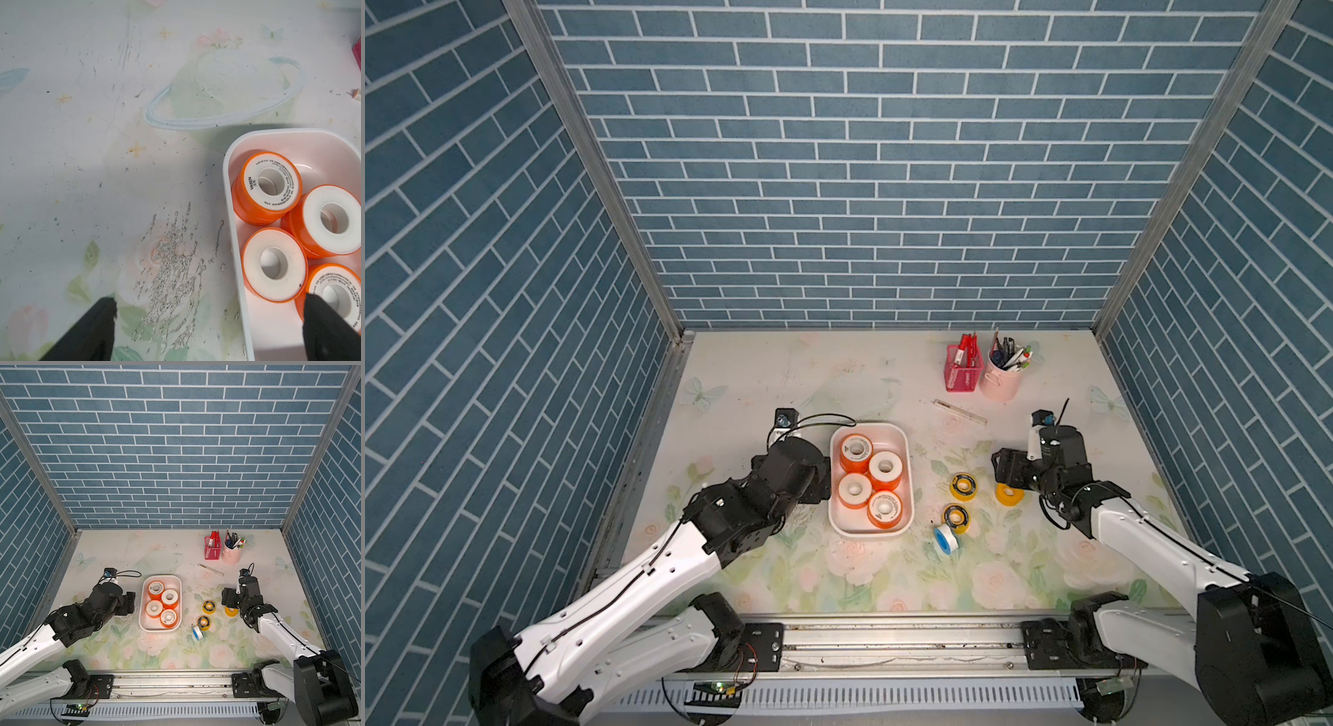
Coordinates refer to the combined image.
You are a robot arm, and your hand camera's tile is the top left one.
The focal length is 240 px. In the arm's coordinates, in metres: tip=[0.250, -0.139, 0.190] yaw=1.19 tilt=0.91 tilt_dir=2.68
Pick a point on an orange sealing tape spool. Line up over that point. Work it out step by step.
Orange sealing tape spool: at (266, 187)
Spot straight below the gripper: (190, 287)
Gap right in the image ≈ 0.086 m
Gap up in the image ≈ 0.099 m
Image right, in the arm's axes = (cos(yaw), sin(yaw)) = (cos(1.19), sin(1.19)) = (0.372, 0.928)
Image up, in the arm's axes = (-sin(yaw), cos(yaw)) = (-0.928, 0.372)
Move = gap right × image right + gap up × image up = 0.086 × (0.372, 0.928) + 0.099 × (-0.928, 0.372) = (-0.060, 0.117) m
Goal = tip + move = (0.250, -0.139) + (-0.060, 0.117) = (0.190, -0.022) m
Distance to move = √((-0.060)² + 0.117²) = 0.131 m
Lined up before moving (within 0.02 m)? 0.131 ≥ 0.02, so no
